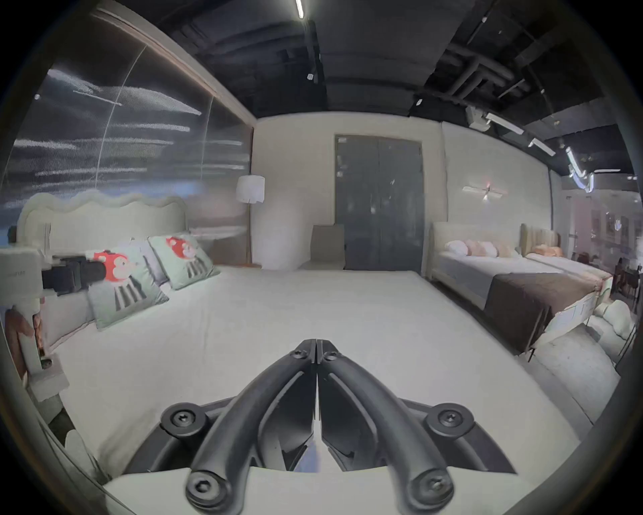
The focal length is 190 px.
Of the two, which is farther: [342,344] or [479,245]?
[479,245]

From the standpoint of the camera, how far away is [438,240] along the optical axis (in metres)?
2.539

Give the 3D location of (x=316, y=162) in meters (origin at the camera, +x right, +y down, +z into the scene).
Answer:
(-0.076, -1.496, 2.727)

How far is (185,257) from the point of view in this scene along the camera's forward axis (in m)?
1.021

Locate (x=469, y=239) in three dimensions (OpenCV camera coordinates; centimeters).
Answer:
(227.8, -28.9, 236.3)

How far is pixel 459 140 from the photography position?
236.5 cm

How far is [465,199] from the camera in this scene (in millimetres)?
2543

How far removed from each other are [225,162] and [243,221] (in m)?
0.957

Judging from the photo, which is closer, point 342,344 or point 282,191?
point 342,344

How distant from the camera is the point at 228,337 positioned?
53.6 centimetres

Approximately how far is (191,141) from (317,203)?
1.941m

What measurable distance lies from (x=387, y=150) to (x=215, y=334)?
316.7 cm

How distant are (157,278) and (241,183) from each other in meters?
1.588

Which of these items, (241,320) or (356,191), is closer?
(241,320)

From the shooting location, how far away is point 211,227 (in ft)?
6.558

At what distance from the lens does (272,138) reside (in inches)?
106.72

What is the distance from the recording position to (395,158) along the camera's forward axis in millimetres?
2605

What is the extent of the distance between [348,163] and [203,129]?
208.3 cm

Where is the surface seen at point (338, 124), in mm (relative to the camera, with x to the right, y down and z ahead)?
(267, -2163, 2582)

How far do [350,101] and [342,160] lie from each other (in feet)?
3.267

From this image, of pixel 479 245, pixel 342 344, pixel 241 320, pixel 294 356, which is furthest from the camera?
pixel 479 245

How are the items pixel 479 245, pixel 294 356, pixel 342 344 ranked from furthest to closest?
pixel 479 245
pixel 342 344
pixel 294 356

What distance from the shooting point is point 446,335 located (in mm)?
526
